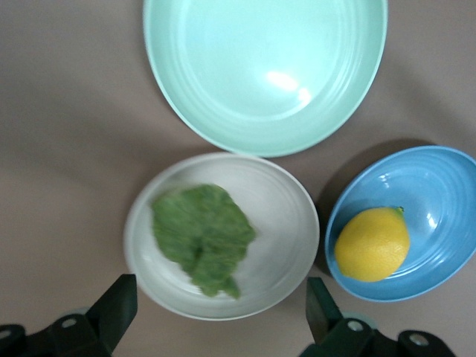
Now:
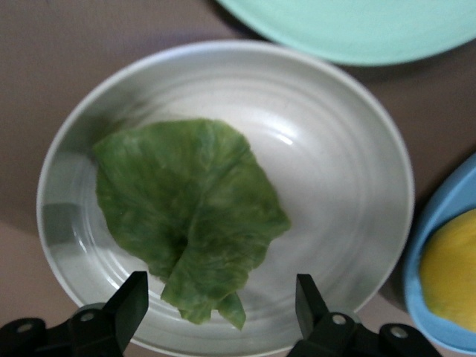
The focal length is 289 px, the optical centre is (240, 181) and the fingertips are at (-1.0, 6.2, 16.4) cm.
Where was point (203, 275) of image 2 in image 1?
[212, 267]
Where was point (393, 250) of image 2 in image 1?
[314, 243]
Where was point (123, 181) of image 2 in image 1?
[166, 220]
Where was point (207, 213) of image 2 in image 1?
[211, 232]
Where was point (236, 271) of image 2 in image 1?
[230, 263]
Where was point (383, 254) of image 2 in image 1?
[310, 246]
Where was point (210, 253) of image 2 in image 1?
[215, 254]
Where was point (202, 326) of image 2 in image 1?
[215, 301]
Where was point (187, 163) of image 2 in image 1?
[198, 208]
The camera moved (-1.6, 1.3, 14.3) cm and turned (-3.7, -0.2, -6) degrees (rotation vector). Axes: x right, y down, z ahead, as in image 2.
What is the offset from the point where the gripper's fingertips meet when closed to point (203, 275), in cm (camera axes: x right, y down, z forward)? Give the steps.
Match in image 1: (212, 267)
Lens distortion: small
Corrected for the turn = (212, 267) rotated by (3.7, 0.2, 6) degrees = (206, 244)
Shift in y = 244 - 275 = -31 px
Pixels from centre = 244 - 181 = 63 px
Depth = (focal length * move down - pixels from centre * move ahead) / shift = (289 * 1.3 - 63 * 14.3) / (-31) = (375.7 - 900.9) / (-31) = -525.2 / (-31) = 16.9 cm
Right of the camera = (x - centre x) * depth / focal length = (203 - 240) * 16.9 / 289 = -2.2 cm
Down from the camera = (y - centre y) * depth / focal length = (275 - 181) * 16.9 / 289 = 5.5 cm
From the fingertips = (right, down, depth) - fingertips = (-2.2, 5.5, 16.9) - (-1.0, 6.2, 16.4) = (-1.2, -0.7, 0.5) cm
Between the fingers? maybe
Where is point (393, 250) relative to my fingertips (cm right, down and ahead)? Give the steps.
Match in image 1: (314, 243)
Lens distortion: small
Corrected for the turn = (314, 243) rotated by (3.7, 0.2, 6) degrees = (308, 231)
Shift in x = 308 - 393 = -85 px
Pixels from centre = 308 - 240 = 68 px
Depth = (focal length * move right - pixels from centre * move ahead) / shift = (289 * (-1.6) - 68 * 14.3) / (-85) = (-462.4 - 972.4) / (-85) = -1434.8 / (-85) = 16.9 cm
Right of the camera = (x - centre x) * depth / focal length = (393 - 240) * 16.9 / 289 = 8.9 cm
Down from the camera = (y - centre y) * depth / focal length = (250 - 181) * 16.9 / 289 = 4.0 cm
From the fingertips = (right, down, depth) - fingertips = (8.9, 4.0, 16.9) - (-1.0, 6.2, 16.4) = (9.9, -2.2, 0.5) cm
Between the fingers? no
